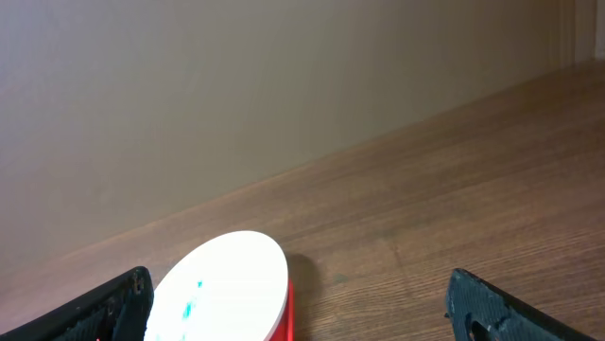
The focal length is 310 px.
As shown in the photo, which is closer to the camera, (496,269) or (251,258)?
(496,269)

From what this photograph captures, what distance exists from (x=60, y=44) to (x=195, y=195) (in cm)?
35.1

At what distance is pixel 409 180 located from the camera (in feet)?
1.452

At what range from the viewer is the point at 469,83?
0.573 m

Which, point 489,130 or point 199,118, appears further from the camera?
point 199,118

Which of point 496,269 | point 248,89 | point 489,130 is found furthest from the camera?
point 248,89

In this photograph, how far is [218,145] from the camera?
606mm

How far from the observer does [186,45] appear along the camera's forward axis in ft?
1.721

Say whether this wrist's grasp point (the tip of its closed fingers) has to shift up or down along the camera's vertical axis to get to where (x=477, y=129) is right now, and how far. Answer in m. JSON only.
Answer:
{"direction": "up", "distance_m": 0.100}

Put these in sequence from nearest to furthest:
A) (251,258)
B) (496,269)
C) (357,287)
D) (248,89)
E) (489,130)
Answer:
1. (496,269)
2. (357,287)
3. (251,258)
4. (489,130)
5. (248,89)

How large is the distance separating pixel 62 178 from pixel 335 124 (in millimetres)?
566

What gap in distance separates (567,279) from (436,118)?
1.295 feet

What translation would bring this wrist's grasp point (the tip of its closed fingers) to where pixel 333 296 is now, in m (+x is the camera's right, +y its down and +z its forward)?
(0.035, 0.096, 0.221)

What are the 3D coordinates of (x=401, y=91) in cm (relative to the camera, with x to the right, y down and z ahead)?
(19.0, -14.6, 57.4)

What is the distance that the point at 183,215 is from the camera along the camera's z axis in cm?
63.7

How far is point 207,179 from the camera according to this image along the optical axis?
0.637 meters

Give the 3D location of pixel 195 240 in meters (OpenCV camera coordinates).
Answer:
(-0.181, 0.123, 0.531)

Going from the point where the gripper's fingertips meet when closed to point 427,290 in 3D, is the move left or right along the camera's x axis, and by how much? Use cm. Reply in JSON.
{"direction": "right", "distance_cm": 11.8}

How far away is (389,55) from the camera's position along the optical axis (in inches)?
21.49

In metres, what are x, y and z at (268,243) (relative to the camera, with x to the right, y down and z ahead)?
(-0.036, 0.088, 0.361)

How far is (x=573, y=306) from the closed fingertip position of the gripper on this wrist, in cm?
24.8

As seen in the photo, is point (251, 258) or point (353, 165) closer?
point (251, 258)

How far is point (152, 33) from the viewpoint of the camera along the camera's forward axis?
51.3cm

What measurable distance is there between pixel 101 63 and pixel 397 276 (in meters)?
0.576

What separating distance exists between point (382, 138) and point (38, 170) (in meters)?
0.693

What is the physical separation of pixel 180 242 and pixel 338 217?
11.66 inches

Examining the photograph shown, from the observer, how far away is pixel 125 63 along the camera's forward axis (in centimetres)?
53.3
